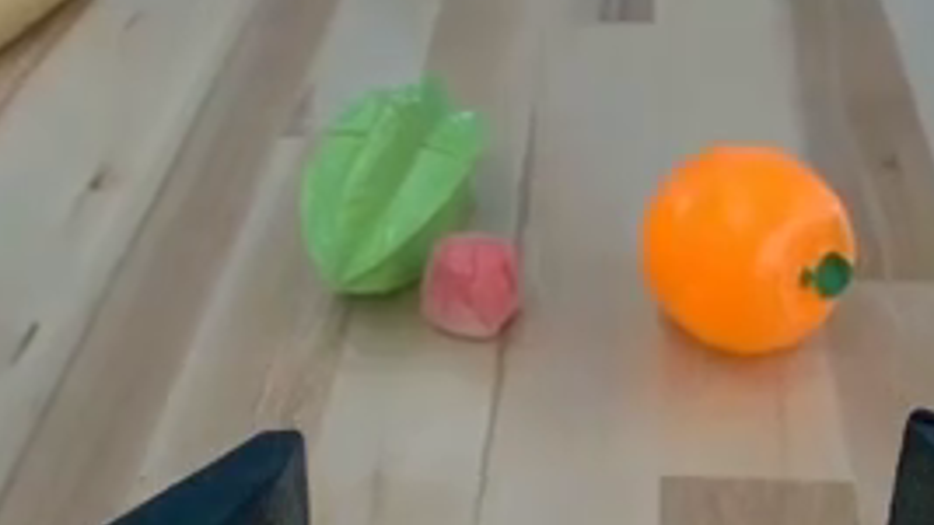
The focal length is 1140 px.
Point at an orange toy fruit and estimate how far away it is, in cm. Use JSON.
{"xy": [743, 236], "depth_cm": 28.8}
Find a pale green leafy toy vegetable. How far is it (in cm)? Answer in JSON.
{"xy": [400, 145], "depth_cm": 33.6}
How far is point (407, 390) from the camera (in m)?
0.314
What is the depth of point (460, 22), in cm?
47.0
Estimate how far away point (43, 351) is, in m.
0.334
